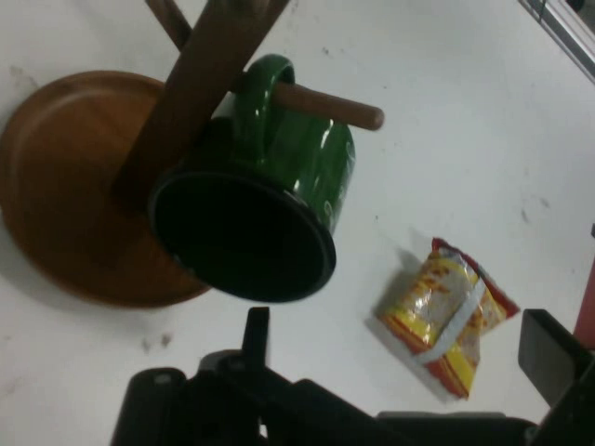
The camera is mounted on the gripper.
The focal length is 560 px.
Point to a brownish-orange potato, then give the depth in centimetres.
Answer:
I'd need a view that shows the brownish-orange potato, and this one doesn't.
Do you have the snack packet in sight?
Answer:
yep
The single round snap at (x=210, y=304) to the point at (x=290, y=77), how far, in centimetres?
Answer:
I don't see a single round snap.
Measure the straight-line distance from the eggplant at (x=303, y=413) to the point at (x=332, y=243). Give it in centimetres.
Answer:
I can't spot any eggplant.
